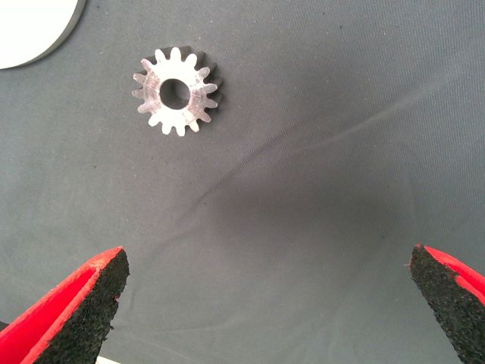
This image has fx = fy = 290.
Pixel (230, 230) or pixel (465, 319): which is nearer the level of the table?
pixel (230, 230)
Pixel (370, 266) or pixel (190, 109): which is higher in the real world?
pixel (190, 109)
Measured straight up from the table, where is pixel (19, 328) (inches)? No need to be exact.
5 inches
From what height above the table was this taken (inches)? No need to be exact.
7 inches
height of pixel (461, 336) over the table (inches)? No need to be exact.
4 inches
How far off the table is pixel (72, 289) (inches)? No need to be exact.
4 inches
